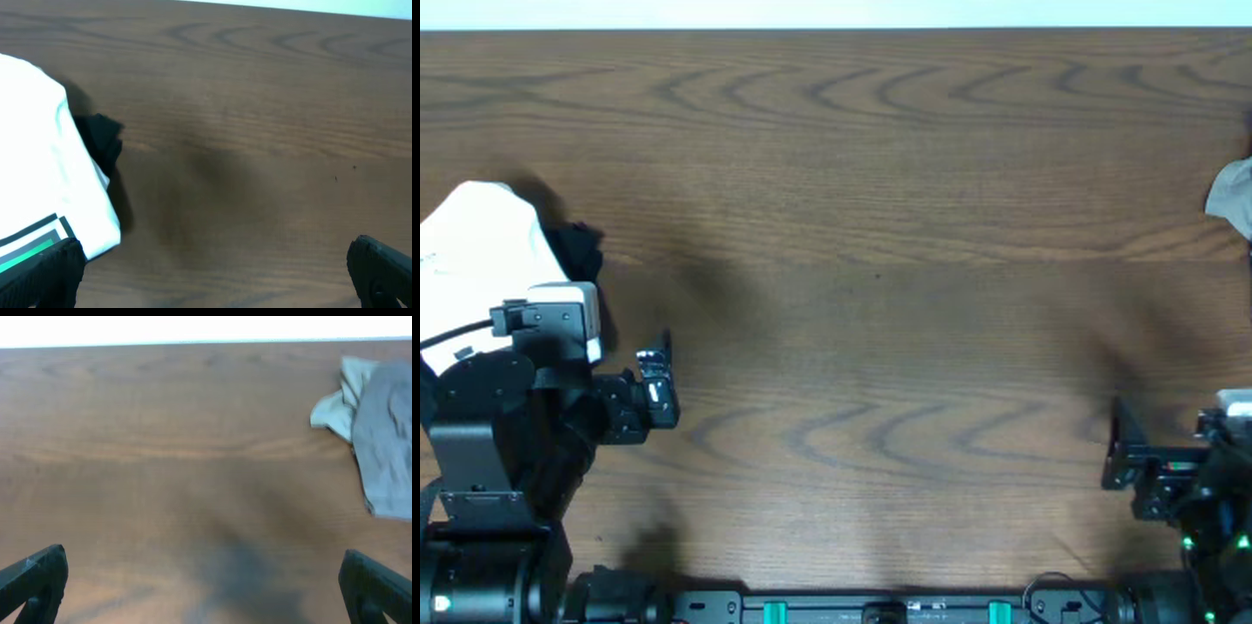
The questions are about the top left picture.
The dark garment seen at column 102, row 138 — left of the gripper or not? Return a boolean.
True
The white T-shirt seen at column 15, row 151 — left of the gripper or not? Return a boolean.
True
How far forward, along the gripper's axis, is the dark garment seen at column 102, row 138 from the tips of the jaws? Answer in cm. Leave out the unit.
27.6
